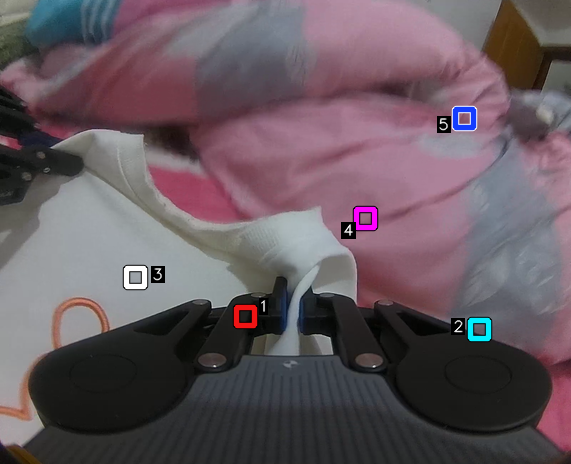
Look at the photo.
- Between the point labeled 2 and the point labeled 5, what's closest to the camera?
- The point labeled 2, it seems.
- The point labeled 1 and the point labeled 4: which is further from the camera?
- I'd go with the point labeled 4.
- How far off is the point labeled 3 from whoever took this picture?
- 14.1 centimeters from the camera.
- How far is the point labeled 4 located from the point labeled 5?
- ~28.3 centimeters
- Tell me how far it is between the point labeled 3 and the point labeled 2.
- Close to 26.6 centimeters.
